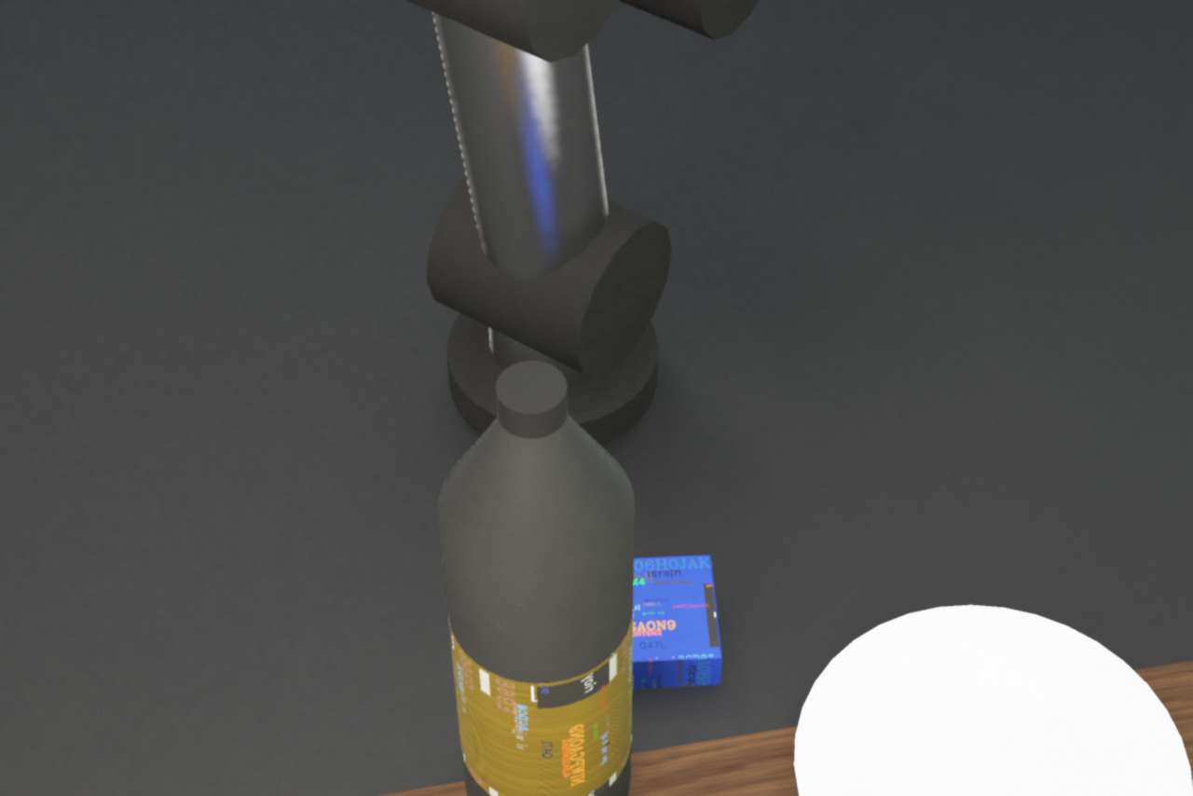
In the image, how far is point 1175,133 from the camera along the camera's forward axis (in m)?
1.442

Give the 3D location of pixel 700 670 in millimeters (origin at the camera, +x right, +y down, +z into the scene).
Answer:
(57, 148, 1129)

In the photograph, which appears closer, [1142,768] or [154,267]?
[1142,768]

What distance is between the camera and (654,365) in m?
1.257

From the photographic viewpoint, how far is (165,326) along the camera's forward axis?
52.12 inches

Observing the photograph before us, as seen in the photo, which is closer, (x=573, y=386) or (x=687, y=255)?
(x=573, y=386)

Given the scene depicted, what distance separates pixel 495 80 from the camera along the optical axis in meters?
1.034

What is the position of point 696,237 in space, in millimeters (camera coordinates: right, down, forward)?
(66, -107, 1376)

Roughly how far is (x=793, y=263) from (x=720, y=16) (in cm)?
18.7

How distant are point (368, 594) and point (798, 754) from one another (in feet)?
0.867

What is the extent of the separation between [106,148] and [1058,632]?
28.64 inches

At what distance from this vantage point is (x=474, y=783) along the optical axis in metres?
1.059

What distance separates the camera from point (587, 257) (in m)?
1.157

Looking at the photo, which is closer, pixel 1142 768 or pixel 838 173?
pixel 1142 768

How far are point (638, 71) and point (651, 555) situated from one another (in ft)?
1.428

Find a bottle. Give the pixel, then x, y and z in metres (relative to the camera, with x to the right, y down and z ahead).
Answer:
(540, 598), at (-0.025, 0.088, 0.908)

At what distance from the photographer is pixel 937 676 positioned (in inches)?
44.71

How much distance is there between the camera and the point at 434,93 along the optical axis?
1474 mm
